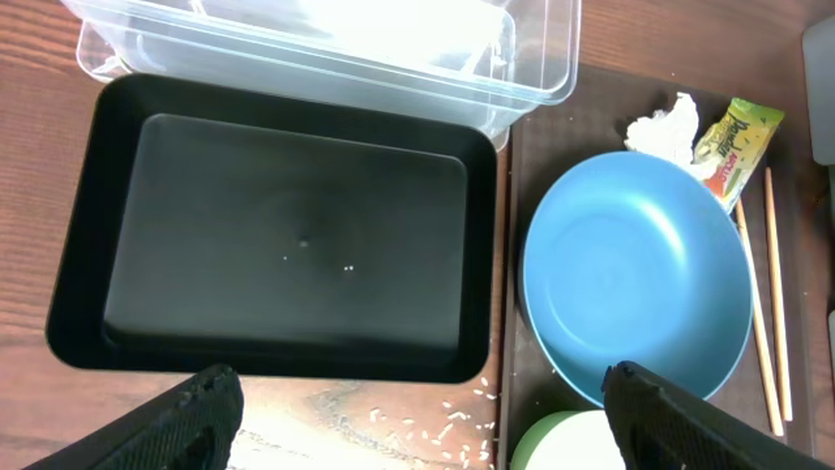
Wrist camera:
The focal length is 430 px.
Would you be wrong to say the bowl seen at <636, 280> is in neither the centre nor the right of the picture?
yes
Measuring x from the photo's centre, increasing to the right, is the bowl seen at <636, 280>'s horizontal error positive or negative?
positive
